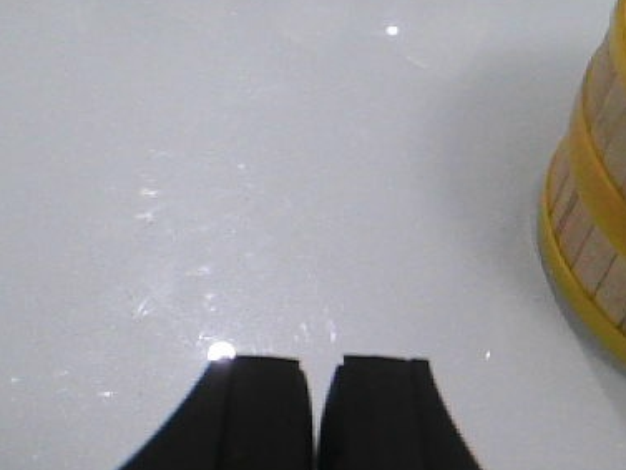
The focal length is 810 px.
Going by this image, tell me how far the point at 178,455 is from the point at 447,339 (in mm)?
310

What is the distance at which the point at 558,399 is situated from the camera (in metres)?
0.367

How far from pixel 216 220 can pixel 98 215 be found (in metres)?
0.060

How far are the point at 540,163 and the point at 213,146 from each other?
7.31 inches

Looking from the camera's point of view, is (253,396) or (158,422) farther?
(158,422)

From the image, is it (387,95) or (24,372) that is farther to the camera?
(387,95)

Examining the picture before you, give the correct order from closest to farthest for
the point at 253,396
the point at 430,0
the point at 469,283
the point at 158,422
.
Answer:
1. the point at 253,396
2. the point at 158,422
3. the point at 469,283
4. the point at 430,0

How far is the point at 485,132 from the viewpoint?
477mm

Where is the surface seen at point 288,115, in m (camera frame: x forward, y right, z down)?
(0.476, -0.015, -0.070)

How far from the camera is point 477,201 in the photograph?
441 millimetres

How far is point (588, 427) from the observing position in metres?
0.359

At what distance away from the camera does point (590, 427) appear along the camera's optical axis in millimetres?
359

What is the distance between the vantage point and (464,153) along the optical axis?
46.4cm

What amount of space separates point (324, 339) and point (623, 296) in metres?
0.135

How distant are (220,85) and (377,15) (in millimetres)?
126

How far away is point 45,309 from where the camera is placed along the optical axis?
38.0 centimetres

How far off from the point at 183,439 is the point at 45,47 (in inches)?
18.08

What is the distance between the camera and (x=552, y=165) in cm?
43.4

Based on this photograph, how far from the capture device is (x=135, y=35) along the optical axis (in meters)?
0.513

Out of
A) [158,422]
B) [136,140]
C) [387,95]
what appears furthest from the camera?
[387,95]

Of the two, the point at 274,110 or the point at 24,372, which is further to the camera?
the point at 274,110

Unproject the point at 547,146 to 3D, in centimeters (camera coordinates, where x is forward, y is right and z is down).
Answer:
(47.2, 13.6, -5.1)

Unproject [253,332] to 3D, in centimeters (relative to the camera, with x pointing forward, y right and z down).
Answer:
(38.0, -2.8, 4.6)
